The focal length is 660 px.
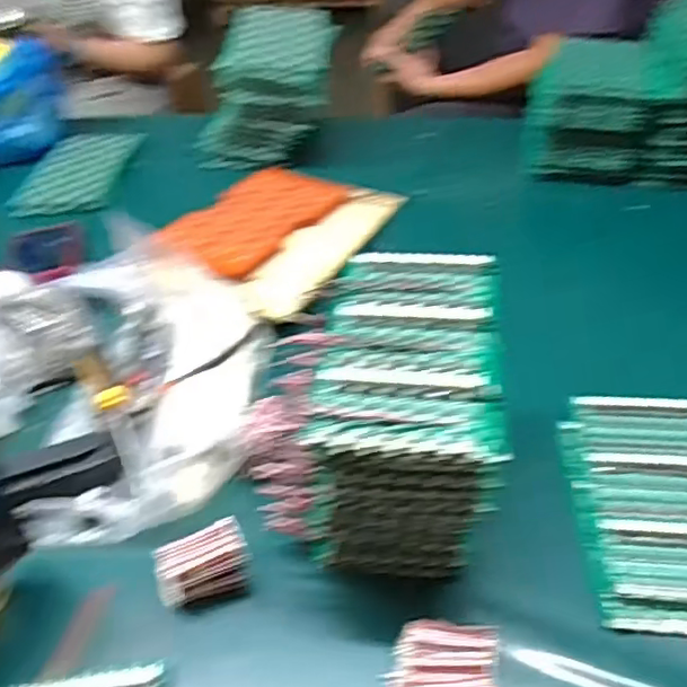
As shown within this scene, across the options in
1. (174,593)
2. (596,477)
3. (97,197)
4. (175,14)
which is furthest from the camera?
(175,14)

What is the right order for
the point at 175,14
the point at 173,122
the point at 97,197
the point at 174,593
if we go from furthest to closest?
the point at 175,14 > the point at 173,122 > the point at 97,197 > the point at 174,593

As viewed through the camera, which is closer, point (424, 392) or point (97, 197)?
point (424, 392)

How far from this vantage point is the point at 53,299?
651 mm

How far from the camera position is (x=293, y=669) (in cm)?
43.2

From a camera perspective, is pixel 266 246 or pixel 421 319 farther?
pixel 266 246

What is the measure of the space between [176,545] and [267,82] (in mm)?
624

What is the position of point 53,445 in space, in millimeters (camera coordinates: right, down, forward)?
(-246, 86, 557)

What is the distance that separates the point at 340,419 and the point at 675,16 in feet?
2.466

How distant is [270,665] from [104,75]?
4.444 ft

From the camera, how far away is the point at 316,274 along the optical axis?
729mm

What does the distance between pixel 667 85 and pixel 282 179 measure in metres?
0.484

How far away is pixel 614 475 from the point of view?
0.515 m

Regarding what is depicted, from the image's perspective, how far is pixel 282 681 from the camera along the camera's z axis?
42.5cm

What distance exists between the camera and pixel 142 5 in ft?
4.576

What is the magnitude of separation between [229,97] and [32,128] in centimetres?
31.4

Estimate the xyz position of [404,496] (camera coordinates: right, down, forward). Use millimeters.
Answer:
(37, 92, 395)

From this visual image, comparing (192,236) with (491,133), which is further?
(491,133)

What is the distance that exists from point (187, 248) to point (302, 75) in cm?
31.4

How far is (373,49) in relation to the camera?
1.365 metres

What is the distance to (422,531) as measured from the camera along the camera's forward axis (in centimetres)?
44.2

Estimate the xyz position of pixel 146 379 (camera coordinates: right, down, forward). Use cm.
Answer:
(-17.9, 3.3, 59.6)

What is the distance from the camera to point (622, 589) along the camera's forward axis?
1.449 ft
